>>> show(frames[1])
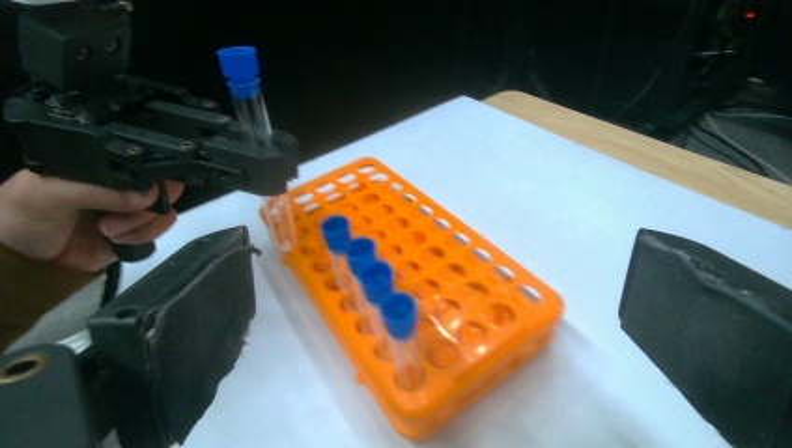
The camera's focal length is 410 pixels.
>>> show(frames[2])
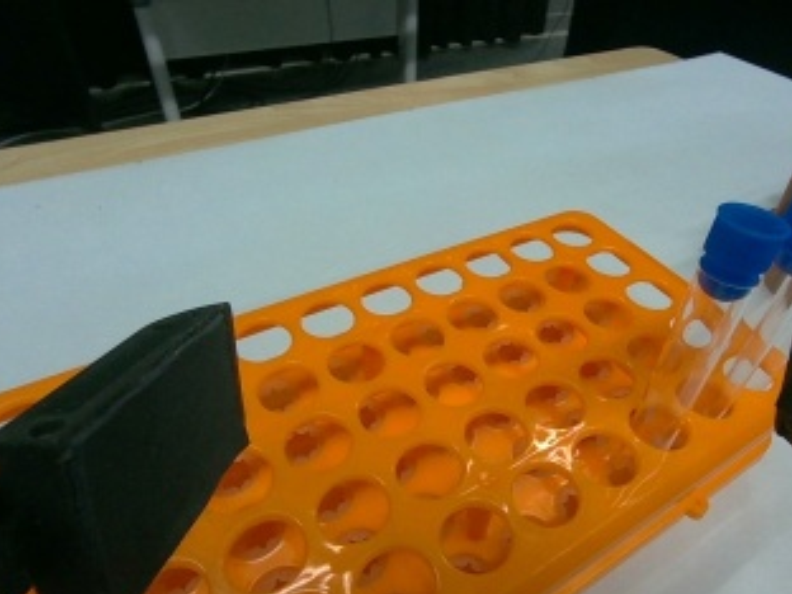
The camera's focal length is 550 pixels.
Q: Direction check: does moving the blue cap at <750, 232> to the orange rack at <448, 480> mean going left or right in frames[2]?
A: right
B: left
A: B
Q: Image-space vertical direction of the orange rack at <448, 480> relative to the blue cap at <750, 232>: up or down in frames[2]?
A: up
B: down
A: B
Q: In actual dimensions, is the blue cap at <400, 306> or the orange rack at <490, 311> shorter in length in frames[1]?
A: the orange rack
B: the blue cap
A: B
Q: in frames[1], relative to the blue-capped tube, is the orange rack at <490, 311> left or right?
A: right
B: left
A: A
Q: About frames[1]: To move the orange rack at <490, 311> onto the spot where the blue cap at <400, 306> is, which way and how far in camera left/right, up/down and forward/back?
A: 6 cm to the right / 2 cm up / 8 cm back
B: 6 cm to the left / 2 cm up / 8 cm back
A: B
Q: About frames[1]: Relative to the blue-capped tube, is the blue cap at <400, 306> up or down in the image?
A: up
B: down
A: B
